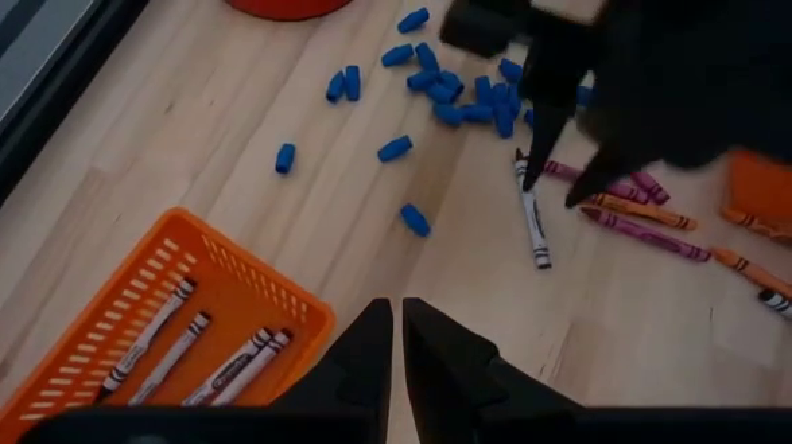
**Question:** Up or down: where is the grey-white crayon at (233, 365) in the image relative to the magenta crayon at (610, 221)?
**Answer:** down

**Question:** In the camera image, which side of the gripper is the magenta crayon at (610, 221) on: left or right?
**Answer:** right

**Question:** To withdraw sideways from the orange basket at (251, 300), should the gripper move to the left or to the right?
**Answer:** right

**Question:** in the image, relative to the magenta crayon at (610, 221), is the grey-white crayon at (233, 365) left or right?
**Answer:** left

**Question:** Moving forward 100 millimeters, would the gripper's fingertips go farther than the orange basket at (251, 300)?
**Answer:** No

